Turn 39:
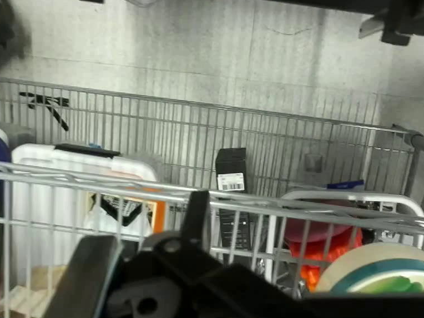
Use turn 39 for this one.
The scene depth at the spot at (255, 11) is 1028mm.
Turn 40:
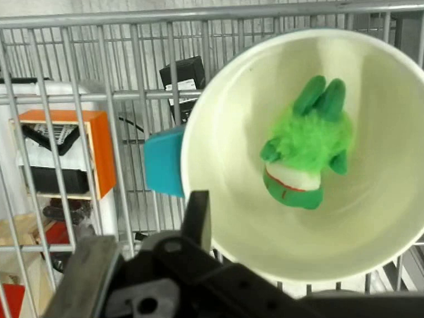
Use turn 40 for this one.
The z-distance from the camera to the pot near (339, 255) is 213mm.
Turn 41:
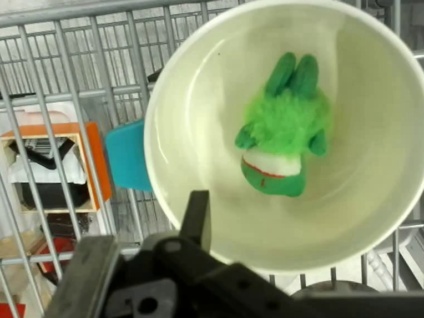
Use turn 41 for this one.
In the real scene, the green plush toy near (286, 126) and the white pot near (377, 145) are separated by 49mm, point to point.
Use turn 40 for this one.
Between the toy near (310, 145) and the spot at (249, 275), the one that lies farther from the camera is the toy near (310, 145).
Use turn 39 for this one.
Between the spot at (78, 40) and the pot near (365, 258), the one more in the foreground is the pot near (365, 258).
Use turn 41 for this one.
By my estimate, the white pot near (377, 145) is 202mm from the camera.
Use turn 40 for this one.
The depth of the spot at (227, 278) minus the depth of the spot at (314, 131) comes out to -116mm.
